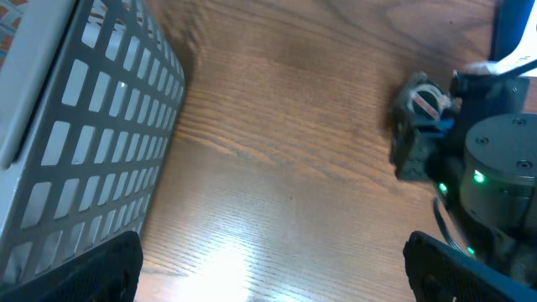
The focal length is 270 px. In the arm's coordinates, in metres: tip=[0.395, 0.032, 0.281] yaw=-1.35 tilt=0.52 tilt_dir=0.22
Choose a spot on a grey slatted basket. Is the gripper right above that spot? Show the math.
Grey slatted basket: at (79, 179)
Going straight down, the gripper lands at: (270, 189)
Offset right in the picture ≈ -0.131 m
Offset up in the picture ≈ 0.019 m
Picture right, in the arm's axes = (cos(yaw), sin(yaw)) = (cos(-1.35), sin(-1.35)) = (0.219, -0.976)
Picture up, in the arm's axes = (-sin(yaw), cos(yaw)) = (0.976, 0.219)
Move = offset right × picture right + offset up × picture up = -0.131 × (0.219, -0.976) + 0.019 × (0.976, 0.219) = (-0.010, 0.132) m
Goal = tip + move = (0.395, 0.032) + (-0.010, 0.132) = (0.385, 0.164) m
Length of the move = √((-0.010)² + 0.132²) = 0.132 m
Lined up (within 0.02 m)? 0.132 ≥ 0.02, so no
